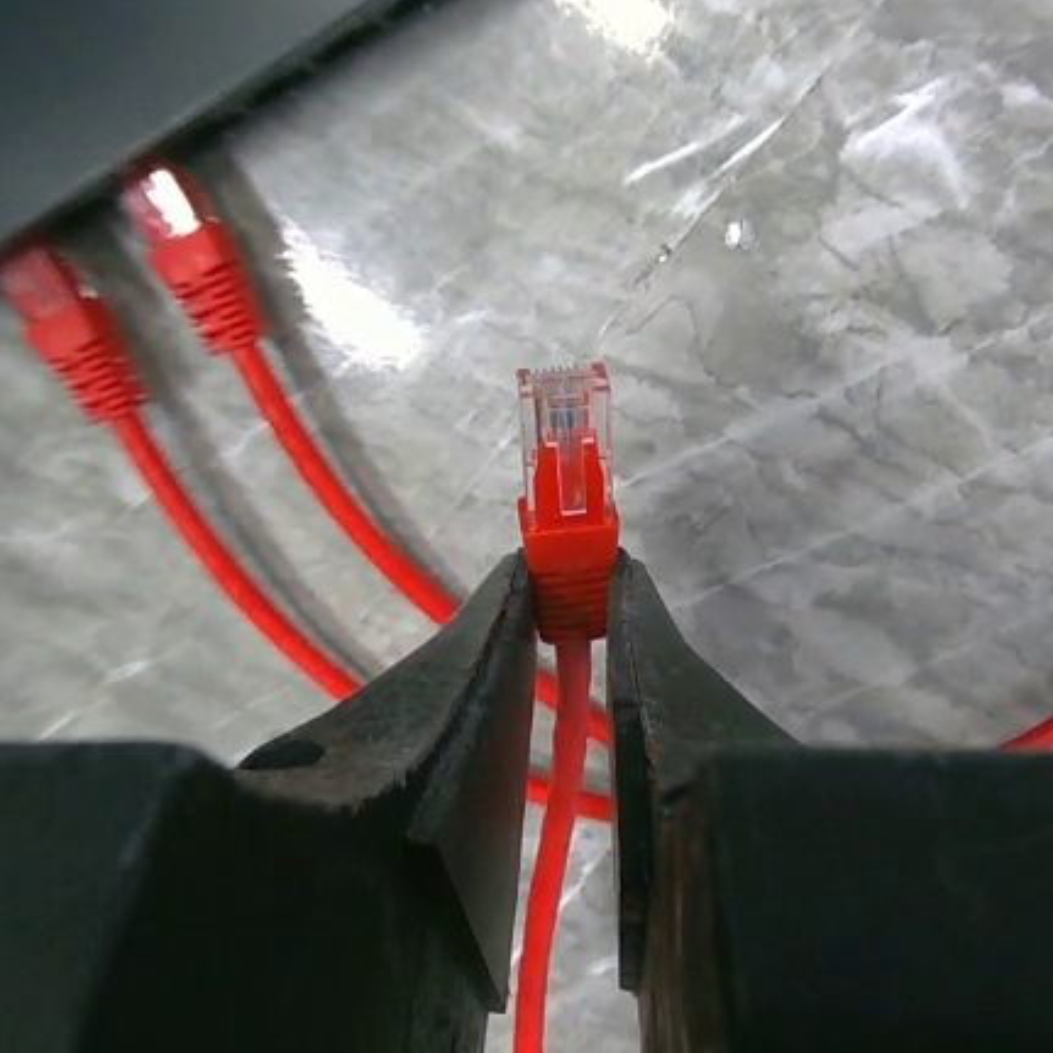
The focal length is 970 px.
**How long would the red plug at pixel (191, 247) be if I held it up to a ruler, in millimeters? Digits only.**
35

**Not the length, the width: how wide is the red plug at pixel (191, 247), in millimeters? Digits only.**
14

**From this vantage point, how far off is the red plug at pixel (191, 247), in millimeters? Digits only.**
170

